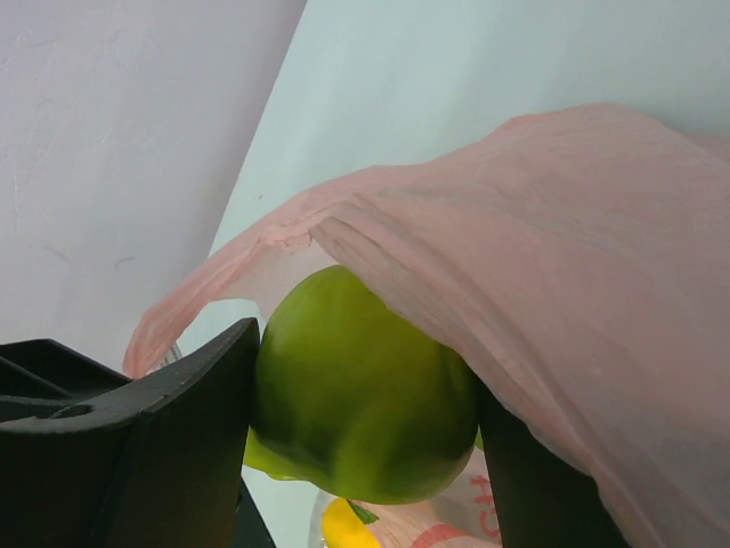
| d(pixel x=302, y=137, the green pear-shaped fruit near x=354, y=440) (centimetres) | 57.3 |
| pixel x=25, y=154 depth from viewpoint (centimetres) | 61.8 |
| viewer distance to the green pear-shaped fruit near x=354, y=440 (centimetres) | 11.1 |
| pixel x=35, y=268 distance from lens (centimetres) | 68.3 |
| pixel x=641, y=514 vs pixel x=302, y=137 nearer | pixel x=641, y=514 |
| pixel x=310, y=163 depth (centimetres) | 59.9 |
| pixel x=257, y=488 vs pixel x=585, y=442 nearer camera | pixel x=585, y=442 |
